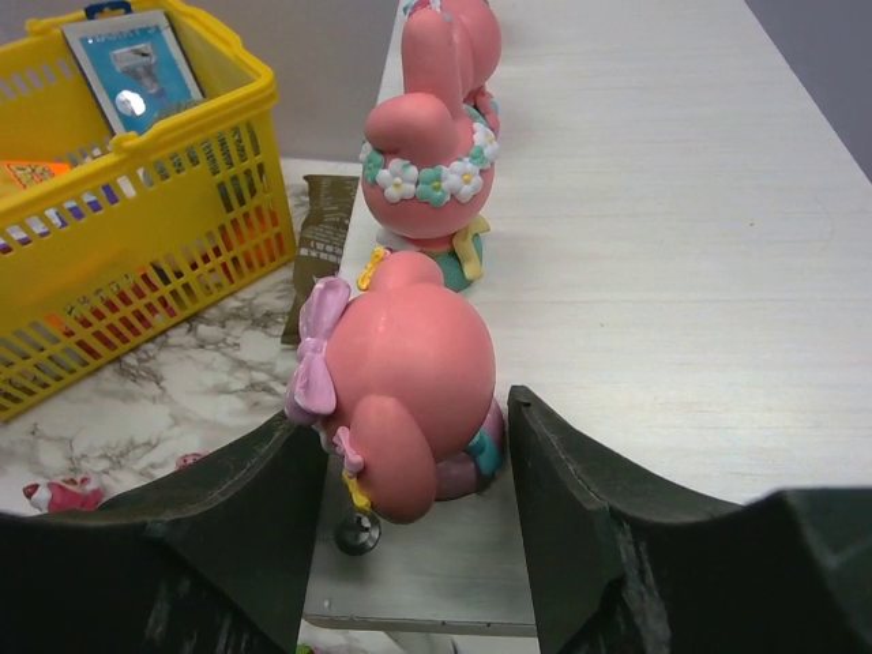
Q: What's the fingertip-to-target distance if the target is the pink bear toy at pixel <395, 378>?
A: about 0.051 m
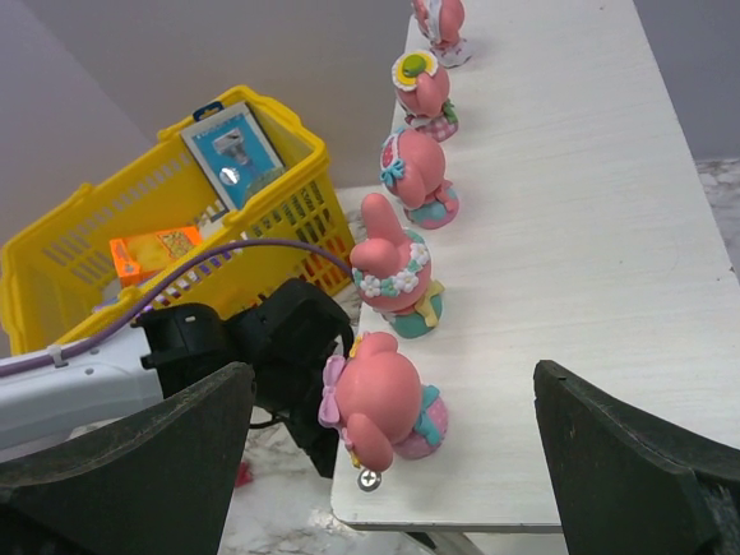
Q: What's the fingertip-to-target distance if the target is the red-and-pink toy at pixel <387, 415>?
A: about 0.057 m
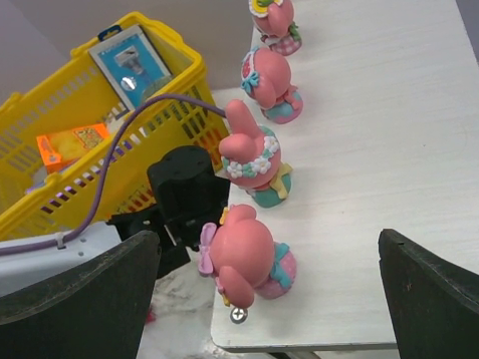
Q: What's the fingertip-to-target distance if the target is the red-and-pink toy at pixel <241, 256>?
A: about 0.067 m
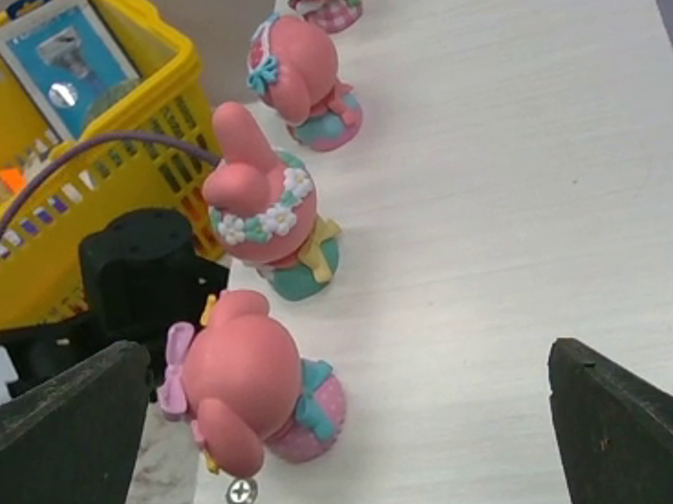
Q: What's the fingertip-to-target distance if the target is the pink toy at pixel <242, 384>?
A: about 0.072 m
